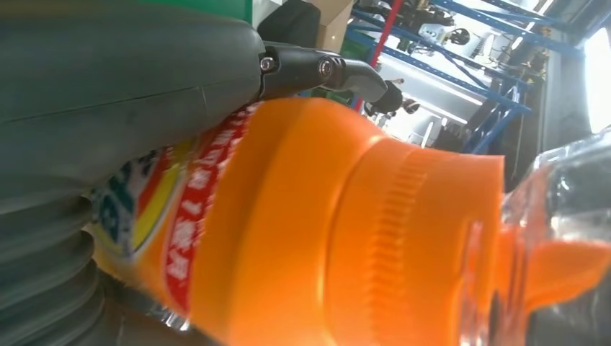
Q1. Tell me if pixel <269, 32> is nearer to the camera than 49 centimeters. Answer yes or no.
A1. No

